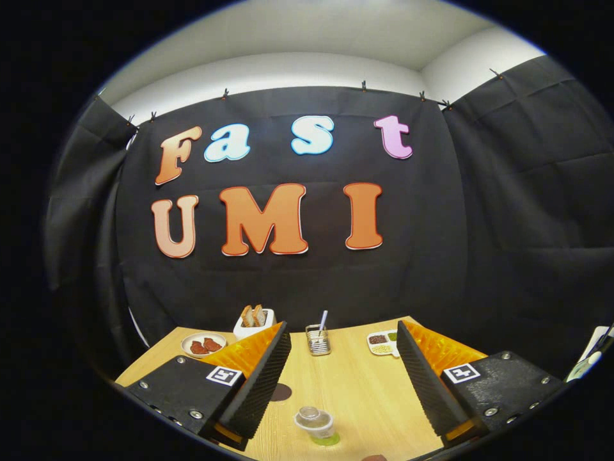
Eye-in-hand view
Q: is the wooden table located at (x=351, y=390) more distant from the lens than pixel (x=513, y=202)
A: nope
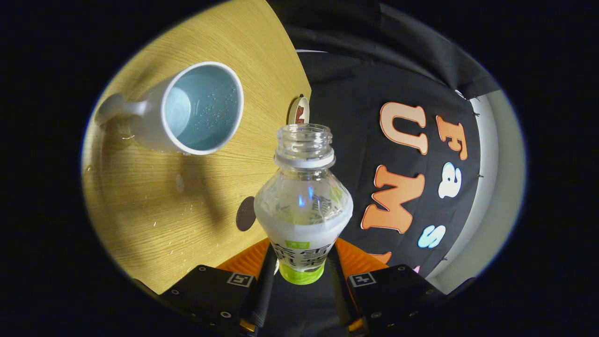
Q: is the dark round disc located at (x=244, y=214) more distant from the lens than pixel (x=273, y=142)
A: nope
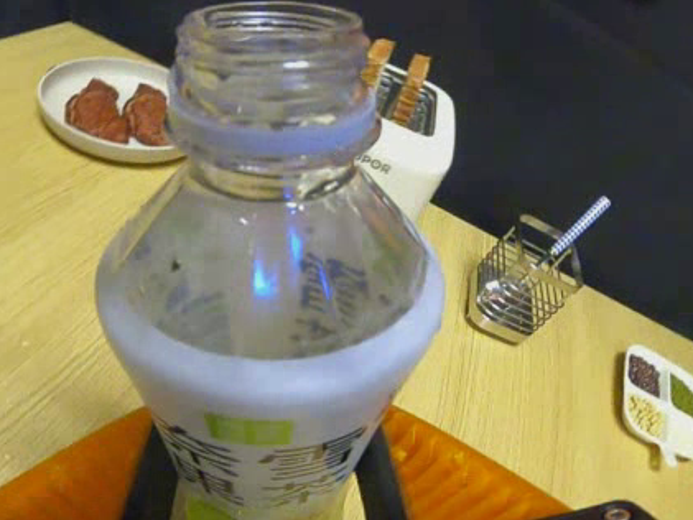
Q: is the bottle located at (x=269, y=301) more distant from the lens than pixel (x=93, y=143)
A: nope
